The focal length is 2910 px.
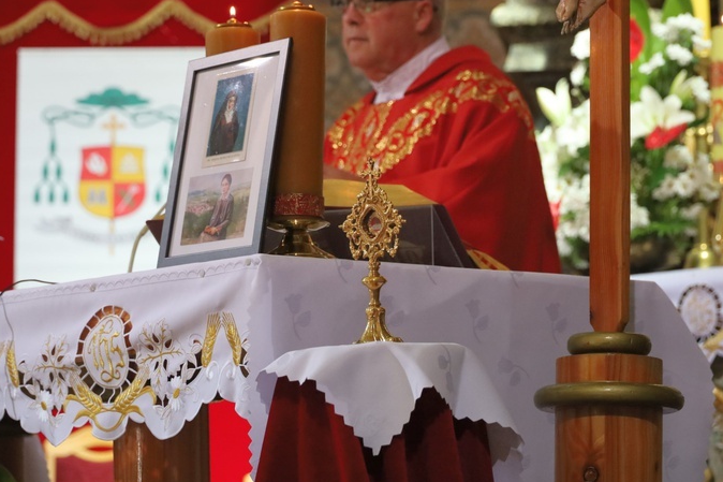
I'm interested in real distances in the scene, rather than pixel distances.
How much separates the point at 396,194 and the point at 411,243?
0.15 m

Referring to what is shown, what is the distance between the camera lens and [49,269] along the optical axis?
11739 mm

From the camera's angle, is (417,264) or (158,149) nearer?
(417,264)

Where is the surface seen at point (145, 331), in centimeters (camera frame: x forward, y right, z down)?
(424, -31, 13)

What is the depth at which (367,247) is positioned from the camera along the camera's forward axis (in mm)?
4102

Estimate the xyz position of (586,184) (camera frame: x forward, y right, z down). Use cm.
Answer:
(860, 66, -17)

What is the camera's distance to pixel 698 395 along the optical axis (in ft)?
17.2

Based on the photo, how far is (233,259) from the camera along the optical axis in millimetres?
4059

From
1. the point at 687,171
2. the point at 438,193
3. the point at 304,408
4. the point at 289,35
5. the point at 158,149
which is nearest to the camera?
the point at 304,408

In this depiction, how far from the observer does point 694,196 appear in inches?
333

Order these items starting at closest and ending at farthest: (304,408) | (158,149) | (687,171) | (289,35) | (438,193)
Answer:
(304,408) → (289,35) → (438,193) → (687,171) → (158,149)

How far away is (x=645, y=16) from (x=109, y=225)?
12.0 feet

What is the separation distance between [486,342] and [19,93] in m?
7.65

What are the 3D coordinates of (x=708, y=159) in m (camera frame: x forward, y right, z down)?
(8.61, 1.03, -0.24)

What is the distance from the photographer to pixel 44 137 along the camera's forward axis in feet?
39.4

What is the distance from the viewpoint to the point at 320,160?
14.5 feet

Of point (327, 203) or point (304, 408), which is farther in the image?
point (327, 203)

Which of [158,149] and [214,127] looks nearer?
[214,127]

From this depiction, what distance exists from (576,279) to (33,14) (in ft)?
23.9

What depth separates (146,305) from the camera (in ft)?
14.0

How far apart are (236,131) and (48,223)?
7470mm

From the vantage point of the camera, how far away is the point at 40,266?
11.8 m

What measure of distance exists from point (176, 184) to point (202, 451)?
0.47m
